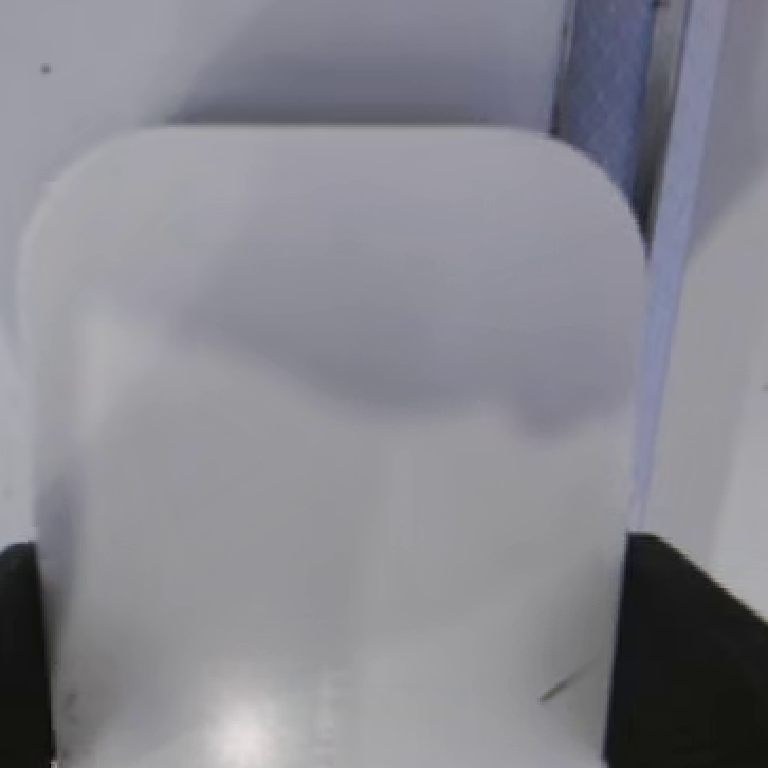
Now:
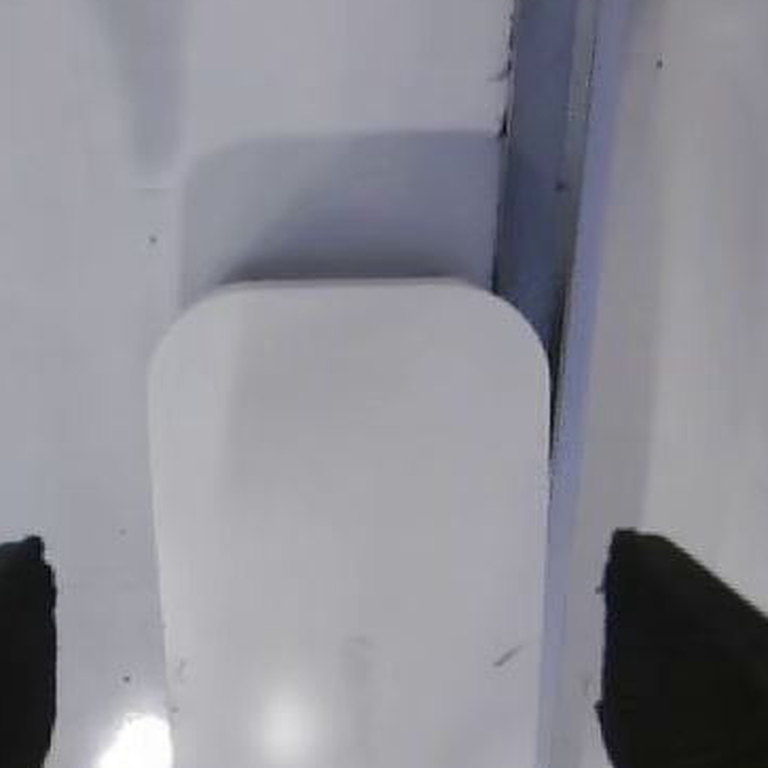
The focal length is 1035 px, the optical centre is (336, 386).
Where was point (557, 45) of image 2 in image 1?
out of view
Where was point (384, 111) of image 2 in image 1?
out of view
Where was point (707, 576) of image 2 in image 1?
on the gripper
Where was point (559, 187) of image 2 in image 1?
[656, 1]
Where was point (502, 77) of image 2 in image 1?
out of view
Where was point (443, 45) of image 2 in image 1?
out of view
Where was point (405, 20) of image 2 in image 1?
out of view
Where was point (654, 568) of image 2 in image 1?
on the gripper
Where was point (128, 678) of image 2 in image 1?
hidden
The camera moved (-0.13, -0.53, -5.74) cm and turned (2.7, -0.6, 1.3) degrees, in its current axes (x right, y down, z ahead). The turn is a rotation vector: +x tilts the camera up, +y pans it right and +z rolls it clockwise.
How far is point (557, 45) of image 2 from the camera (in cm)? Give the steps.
Match in image 1: out of view, so can't triangulate
Depth ≈ 17.2 cm
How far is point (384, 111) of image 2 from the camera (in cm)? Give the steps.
Match in image 1: out of view, so can't triangulate
Depth ≈ 17.5 cm
